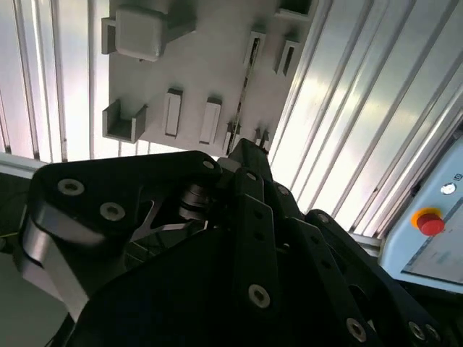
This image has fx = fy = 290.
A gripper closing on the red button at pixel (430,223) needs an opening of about 1 inch.
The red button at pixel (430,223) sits 14 inches from the camera.
